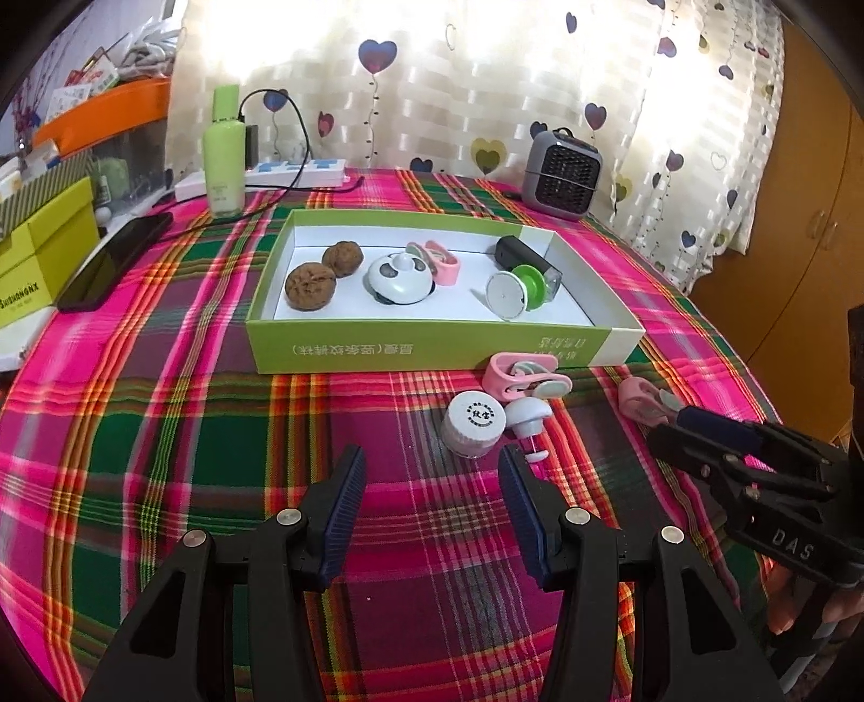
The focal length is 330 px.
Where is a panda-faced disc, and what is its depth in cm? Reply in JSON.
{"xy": [400, 276], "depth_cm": 21.0}
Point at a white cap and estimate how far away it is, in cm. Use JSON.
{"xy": [474, 424], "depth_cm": 14.0}
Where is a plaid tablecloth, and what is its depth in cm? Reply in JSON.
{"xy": [162, 432], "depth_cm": 12.3}
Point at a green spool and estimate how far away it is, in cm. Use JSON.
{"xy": [516, 287], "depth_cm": 20.4}
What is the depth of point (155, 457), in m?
0.113
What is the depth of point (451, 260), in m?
0.242
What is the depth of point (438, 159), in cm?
51.7
